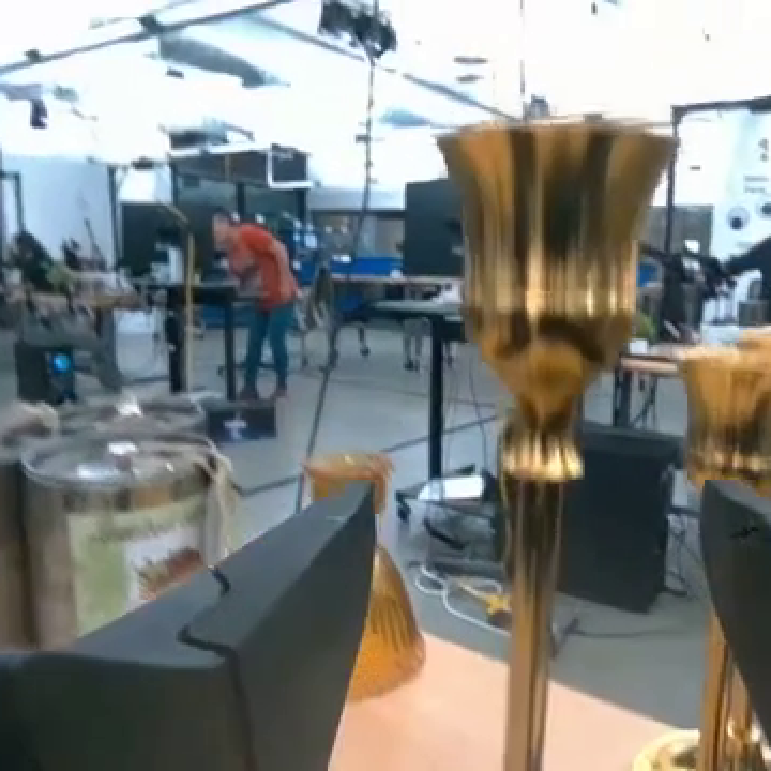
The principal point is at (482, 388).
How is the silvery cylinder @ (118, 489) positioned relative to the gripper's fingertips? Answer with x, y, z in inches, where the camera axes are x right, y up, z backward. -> (-6.0, -0.8, -6.4)
